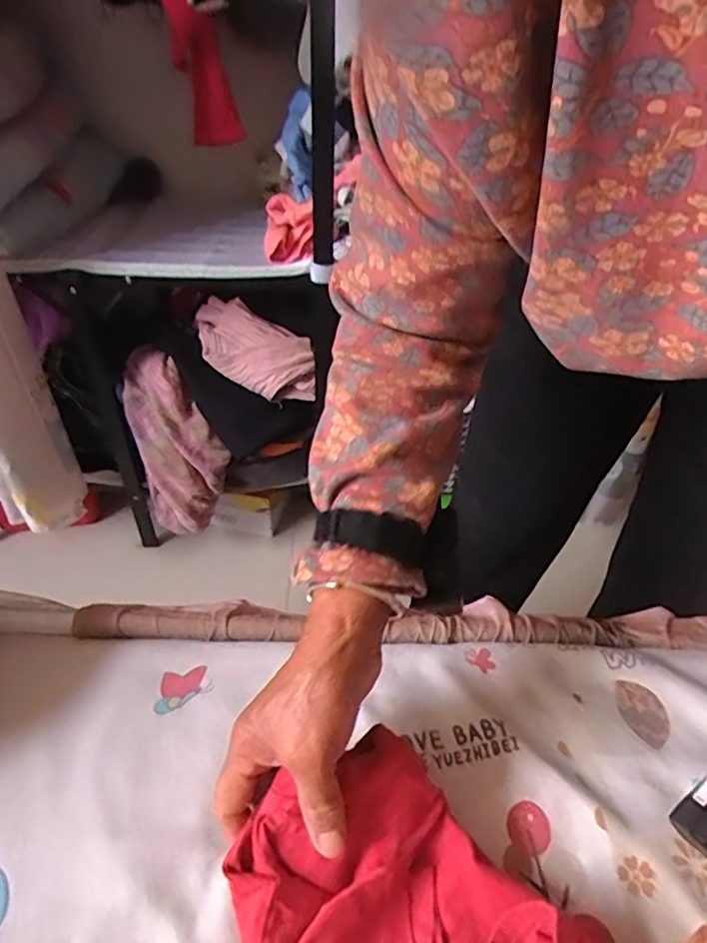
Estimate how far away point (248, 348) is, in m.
0.96
